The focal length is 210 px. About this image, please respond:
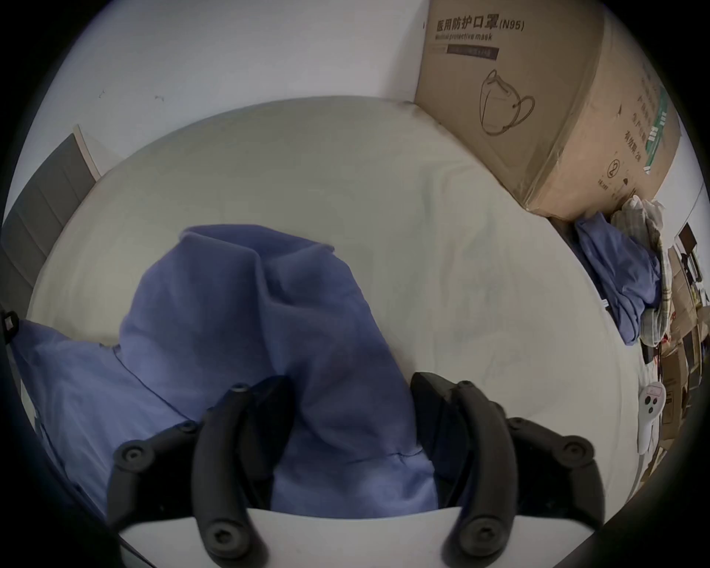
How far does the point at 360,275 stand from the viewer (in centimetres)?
14.7

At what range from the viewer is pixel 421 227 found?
17.6cm

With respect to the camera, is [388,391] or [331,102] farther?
[331,102]

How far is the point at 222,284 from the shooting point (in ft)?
0.38

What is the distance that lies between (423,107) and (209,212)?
63.7 centimetres

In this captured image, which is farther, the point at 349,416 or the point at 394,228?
the point at 394,228

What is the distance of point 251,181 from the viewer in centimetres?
19.8

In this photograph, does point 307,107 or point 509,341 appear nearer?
point 509,341

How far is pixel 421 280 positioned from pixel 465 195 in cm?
14.8

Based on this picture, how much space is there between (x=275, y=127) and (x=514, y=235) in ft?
1.35

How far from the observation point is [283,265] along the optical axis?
0.13 metres

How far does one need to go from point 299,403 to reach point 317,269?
0.271ft

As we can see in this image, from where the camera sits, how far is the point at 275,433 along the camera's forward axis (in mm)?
83

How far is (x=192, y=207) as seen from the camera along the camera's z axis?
177 mm

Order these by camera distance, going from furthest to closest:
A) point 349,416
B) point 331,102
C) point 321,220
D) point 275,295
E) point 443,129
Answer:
point 331,102, point 443,129, point 321,220, point 275,295, point 349,416

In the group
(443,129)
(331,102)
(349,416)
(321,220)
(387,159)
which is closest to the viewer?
(349,416)

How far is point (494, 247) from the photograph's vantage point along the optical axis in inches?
6.85

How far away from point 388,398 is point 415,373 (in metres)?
0.02

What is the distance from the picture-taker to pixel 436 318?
0.13 meters

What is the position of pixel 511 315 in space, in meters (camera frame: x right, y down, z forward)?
(0.127, 0.025, 0.139)

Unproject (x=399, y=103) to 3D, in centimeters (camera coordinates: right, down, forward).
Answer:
(13.1, -53.5, 46.2)

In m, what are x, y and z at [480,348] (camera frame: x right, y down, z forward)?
(0.086, 0.044, 0.125)

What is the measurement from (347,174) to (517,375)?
0.804 ft
